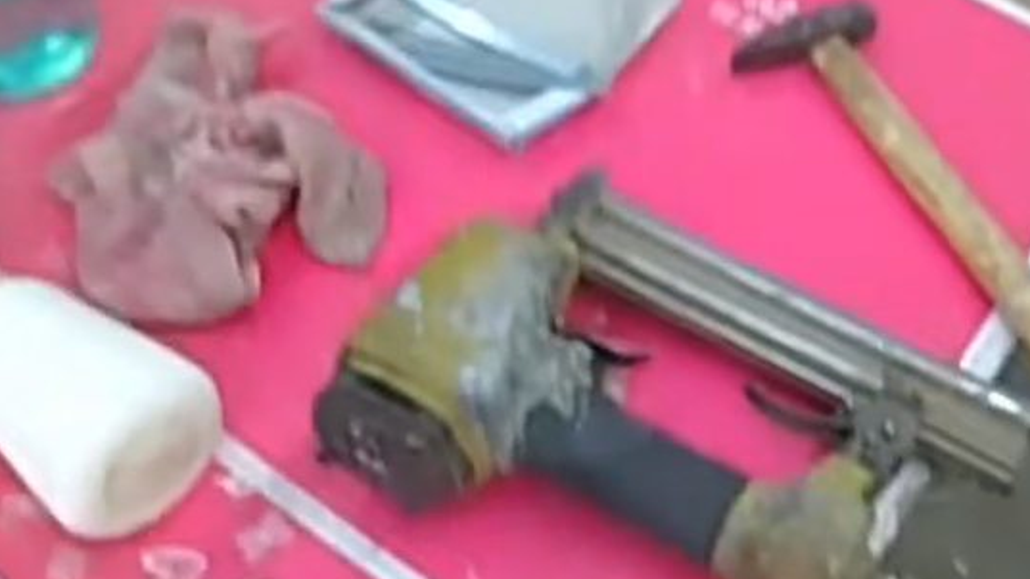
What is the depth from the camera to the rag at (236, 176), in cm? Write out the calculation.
Edge pixels: (53, 172), (386, 172)
Real size across the line of sight ≈ 13.9 cm
Size in pixels = 386 - 53 = 333 px
Focal length ≈ 1460 px
Distance = focal length × real size / size in pixels = 1460 × 13.9 / 333 = 60.9 cm
